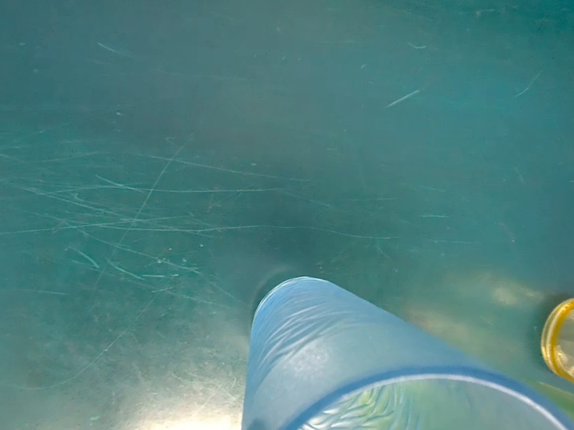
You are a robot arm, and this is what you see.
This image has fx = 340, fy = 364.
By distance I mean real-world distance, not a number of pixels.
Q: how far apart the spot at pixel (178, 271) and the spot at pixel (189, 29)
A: 13.5cm
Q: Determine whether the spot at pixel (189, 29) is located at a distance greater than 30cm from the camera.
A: no
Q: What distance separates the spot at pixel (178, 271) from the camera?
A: 19.8cm
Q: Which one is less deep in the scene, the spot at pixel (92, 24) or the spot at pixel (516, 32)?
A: the spot at pixel (92, 24)
